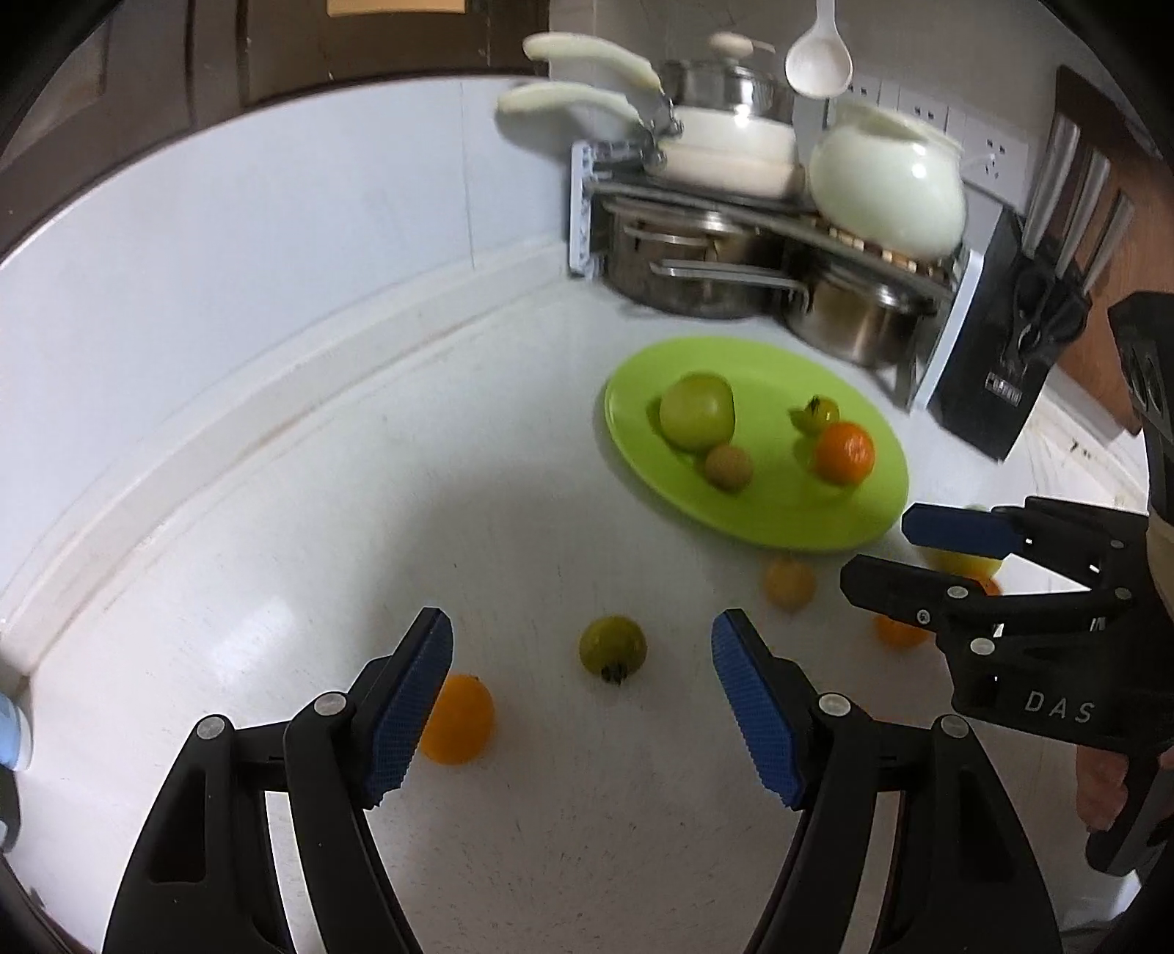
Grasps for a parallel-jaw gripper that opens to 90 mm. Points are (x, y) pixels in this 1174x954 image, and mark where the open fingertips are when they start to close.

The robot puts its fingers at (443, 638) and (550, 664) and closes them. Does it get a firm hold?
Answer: No

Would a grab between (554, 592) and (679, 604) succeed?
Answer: No

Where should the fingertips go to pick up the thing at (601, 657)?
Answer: [[555, 646], [668, 667]]

